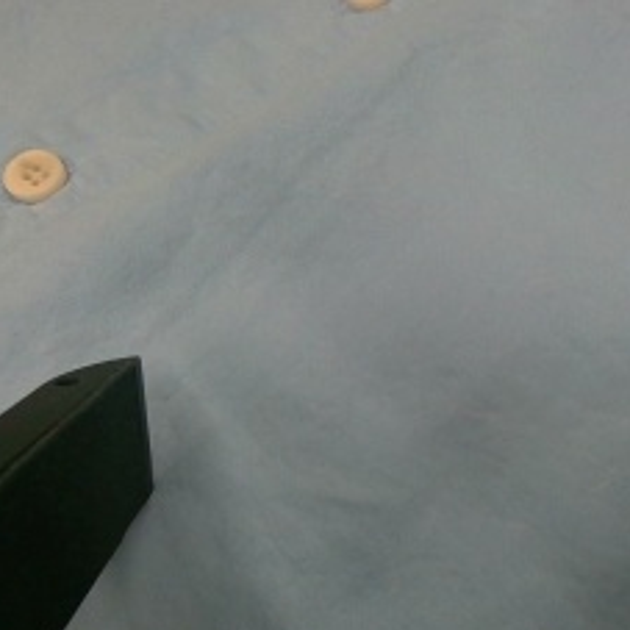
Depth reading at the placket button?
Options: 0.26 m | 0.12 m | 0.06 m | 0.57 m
0.12 m
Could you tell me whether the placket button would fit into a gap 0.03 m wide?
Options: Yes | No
Yes
